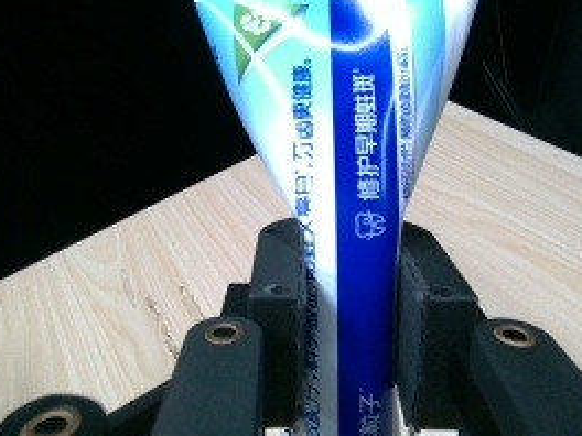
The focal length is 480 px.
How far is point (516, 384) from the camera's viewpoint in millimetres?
58

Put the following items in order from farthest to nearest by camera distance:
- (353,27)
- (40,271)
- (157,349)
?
(40,271) > (157,349) > (353,27)

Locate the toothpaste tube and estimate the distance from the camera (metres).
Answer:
(358, 199), 0.083 metres

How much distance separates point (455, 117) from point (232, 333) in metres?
0.428

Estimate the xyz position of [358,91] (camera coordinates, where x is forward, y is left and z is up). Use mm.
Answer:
(80, -11, 21)

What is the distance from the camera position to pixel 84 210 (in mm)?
560

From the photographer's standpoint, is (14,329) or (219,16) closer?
(219,16)

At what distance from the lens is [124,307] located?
351mm

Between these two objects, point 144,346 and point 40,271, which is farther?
point 40,271

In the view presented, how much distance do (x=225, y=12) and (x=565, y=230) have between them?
1.017 ft

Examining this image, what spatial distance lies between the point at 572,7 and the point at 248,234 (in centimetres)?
108.5

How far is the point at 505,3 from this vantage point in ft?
3.720

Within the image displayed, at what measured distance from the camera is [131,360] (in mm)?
313

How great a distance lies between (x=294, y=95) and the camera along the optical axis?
0.082m

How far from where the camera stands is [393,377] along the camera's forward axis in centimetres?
8.7

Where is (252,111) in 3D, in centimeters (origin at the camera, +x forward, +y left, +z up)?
(8.7, 0.7, 1.9)

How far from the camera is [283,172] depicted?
86mm

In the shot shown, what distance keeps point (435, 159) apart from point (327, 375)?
0.353m
